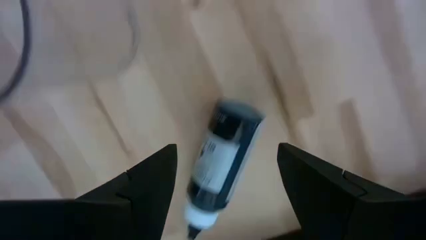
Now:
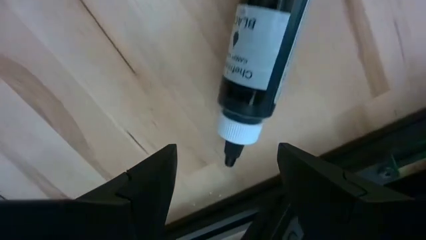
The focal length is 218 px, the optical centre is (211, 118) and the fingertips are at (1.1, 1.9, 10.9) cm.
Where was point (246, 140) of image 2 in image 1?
[204, 225]
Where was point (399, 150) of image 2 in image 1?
out of view
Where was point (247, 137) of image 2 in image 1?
[205, 223]
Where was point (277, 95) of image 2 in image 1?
[230, 194]
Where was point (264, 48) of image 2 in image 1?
[220, 164]
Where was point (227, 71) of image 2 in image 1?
[194, 173]
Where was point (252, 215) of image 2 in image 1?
out of view
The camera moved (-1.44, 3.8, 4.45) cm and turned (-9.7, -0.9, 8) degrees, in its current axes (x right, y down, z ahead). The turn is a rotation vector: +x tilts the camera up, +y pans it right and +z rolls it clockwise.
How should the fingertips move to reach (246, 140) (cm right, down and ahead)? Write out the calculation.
Match in image 1: (204, 225)
Lens distortion: small
Corrected for the turn = (204, 225) rotated by (9.7, 0.9, -8) degrees = (219, 182)
Shift in y = 182 - 140 = 42 px
Pixels from centre = 182 - 118 = 64 px
Depth = (focal length * move down - pixels from centre * move ahead) / shift = (218 * 3.8 - 64 * 4.45) / 42 = (828.4 - 284.8) / 42 = 543.6 / 42 = 12.9 cm
Right of the camera = (x - centre x) * depth / focal length = (246 - 211) * 12.9 / 218 = 2.1 cm
Down from the camera = (y - centre y) * depth / focal length = (140 - 118) * 12.9 / 218 = 1.3 cm
Offset = (right, down, depth) - fingertips = (2.1, 1.3, 12.9) - (1.1, 1.9, 10.9) = (1.0, -0.6, 2.0) cm
Between the fingers? no
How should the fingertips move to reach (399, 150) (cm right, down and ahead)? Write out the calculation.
Match in image 1: out of view, so can't triangulate
Depth ~ 14.0 cm
Right of the camera = (x - centre x) * depth / focal length = (399 - 211) * 14.0 / 218 = 12.1 cm
Down from the camera = (y - centre y) * depth / focal length = (150 - 118) * 14.0 / 218 = 2.1 cm
Offset = (right, down, depth) - fingertips = (12.1, 2.1, 14.0) - (1.1, 1.9, 10.9) = (11.0, 0.2, 3.1) cm
Between the fingers? no
